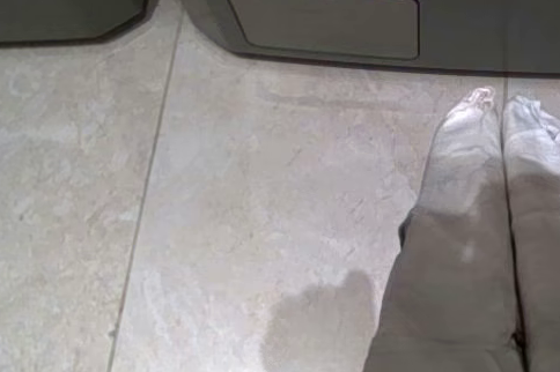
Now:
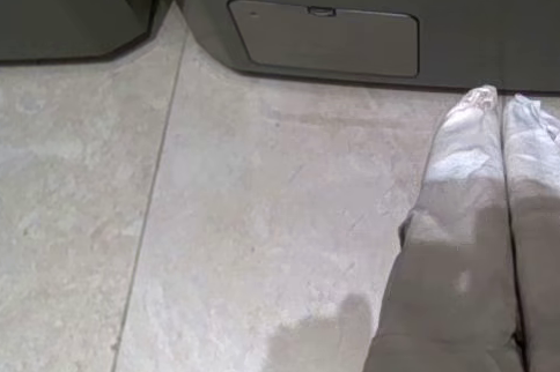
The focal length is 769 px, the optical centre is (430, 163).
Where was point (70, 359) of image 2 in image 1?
[67, 346]
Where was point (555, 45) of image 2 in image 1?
[559, 27]
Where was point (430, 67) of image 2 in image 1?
[431, 49]
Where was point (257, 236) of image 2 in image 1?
[255, 221]
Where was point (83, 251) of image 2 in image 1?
[80, 236]
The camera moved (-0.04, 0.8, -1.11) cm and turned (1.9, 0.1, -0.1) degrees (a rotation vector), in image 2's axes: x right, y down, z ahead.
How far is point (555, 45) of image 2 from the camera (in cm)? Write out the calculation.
Match in image 1: (559, 27)
Lens distortion: small
Corrected for the turn = (559, 27) rotated by (-1.9, -0.1, 0.1) degrees = (557, 53)
Disparity in y = 53 - 45 = 8 px, too small to triangulate
Depth ≈ 66.4 cm
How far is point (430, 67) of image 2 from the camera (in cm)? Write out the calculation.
Match in image 1: (431, 49)
Lens distortion: small
Corrected for the turn = (431, 49) rotated by (-1.9, -0.1, 0.1) degrees = (430, 75)
Disparity in y = 75 - 67 = 8 px, too small to triangulate
Depth ≈ 71.0 cm
